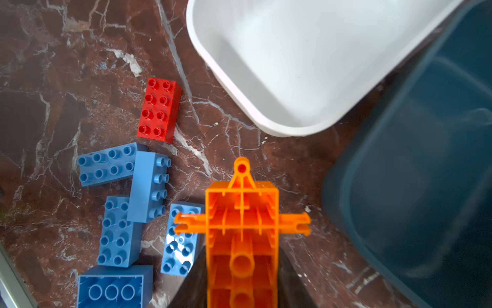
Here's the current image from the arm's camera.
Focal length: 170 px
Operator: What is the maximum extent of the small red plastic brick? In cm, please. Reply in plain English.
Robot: 6.3 cm.
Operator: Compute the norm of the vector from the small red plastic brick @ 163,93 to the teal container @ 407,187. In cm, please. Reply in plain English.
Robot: Looks like 28.4 cm.
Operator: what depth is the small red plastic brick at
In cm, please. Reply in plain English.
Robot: The camera is 19.2 cm from the small red plastic brick.
